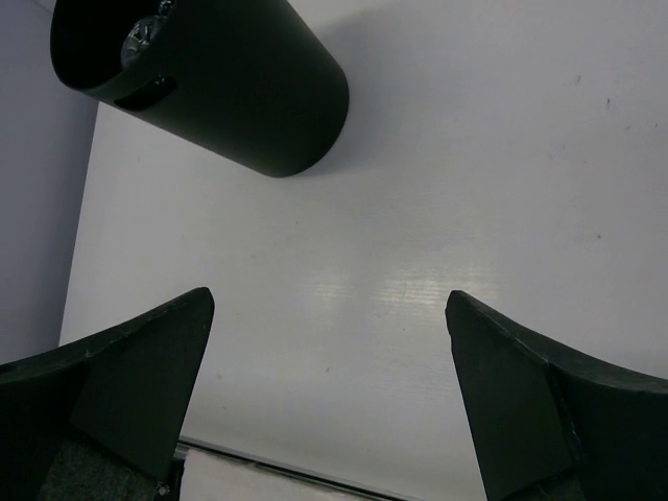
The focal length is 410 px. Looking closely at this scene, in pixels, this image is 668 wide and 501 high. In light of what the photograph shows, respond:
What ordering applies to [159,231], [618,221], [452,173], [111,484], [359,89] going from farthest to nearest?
[159,231], [359,89], [452,173], [618,221], [111,484]

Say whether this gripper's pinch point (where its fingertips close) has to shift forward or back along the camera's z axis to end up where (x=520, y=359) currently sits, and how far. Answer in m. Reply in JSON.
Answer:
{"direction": "back", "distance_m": 0.065}

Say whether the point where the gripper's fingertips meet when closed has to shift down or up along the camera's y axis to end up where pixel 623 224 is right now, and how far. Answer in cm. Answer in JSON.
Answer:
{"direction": "up", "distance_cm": 3.8}

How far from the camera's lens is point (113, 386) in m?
0.089

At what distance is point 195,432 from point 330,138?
41.3 cm

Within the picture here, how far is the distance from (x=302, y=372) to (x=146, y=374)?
0.380 meters

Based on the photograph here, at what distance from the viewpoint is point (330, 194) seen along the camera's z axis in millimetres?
492

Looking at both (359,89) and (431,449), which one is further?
(359,89)

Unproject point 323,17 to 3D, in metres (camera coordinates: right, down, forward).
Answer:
(-0.027, -0.311, 0.549)

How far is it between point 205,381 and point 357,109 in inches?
15.70

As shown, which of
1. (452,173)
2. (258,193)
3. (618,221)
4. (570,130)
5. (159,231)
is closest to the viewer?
(618,221)

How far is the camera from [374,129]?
1.568 feet

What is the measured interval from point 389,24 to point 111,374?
0.515 m

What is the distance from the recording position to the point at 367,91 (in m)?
0.492

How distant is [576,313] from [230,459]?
1.366ft

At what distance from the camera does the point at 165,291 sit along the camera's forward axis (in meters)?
0.604

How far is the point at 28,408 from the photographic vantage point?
6.6 centimetres

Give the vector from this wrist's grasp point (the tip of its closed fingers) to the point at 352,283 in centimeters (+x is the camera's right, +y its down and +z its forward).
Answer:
(1.6, 2.1, 30.7)

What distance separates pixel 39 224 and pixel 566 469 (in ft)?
2.940

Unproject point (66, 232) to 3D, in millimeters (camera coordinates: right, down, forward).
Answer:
(-531, -29, 777)

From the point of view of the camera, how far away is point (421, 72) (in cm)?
46.1

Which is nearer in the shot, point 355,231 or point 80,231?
point 355,231

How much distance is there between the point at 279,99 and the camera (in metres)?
0.400

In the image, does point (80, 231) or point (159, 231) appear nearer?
point (159, 231)

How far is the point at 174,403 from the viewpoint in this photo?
0.120 m

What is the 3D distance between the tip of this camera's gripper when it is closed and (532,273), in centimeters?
28.3

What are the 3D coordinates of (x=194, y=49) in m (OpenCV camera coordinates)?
(-0.115, -0.152, 0.313)
